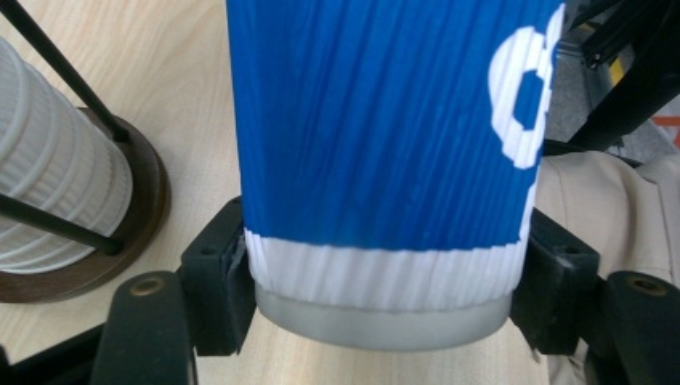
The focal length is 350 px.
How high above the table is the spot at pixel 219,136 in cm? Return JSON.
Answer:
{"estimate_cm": 0.0}
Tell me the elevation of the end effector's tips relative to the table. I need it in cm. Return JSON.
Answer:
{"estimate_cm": 9.1}
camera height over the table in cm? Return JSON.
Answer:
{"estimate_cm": 19.7}
